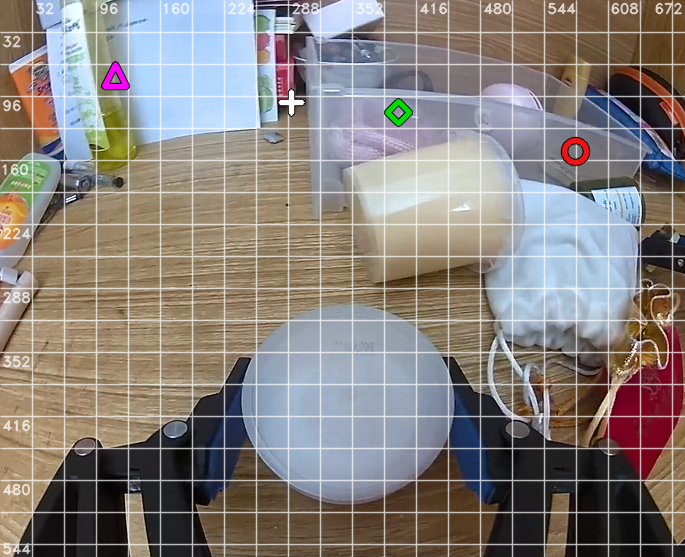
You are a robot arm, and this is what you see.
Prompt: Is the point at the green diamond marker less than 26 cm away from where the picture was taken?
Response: yes

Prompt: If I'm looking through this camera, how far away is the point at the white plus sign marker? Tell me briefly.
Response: That's 27.8 cm.

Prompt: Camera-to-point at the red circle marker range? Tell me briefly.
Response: I'd estimate 16.3 cm.

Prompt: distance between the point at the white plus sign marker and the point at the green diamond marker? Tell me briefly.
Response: ~17.6 cm

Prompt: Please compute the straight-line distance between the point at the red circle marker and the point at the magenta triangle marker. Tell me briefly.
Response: ~36.7 cm

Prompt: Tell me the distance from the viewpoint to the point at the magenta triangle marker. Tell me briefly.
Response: Looks like 20.2 cm.

